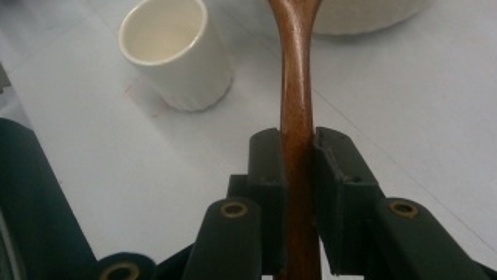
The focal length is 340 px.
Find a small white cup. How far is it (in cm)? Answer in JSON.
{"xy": [167, 40], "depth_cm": 26.3}
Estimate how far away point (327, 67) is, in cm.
26.4
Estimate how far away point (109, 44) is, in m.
0.320
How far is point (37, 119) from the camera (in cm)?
29.6
